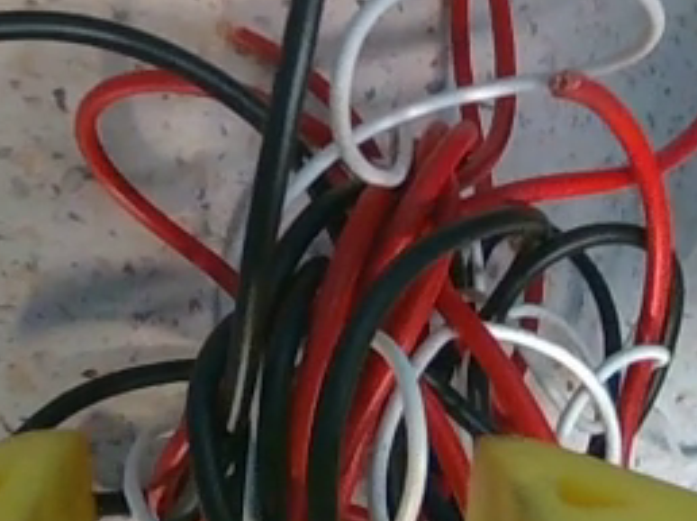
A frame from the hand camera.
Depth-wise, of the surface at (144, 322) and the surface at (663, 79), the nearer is the surface at (144, 322).
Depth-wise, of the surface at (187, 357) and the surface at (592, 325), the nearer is the surface at (187, 357).
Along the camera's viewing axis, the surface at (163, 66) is 6.2 inches out.
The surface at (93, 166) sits 6.0 inches from the camera.
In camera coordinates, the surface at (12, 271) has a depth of 5.8 inches.
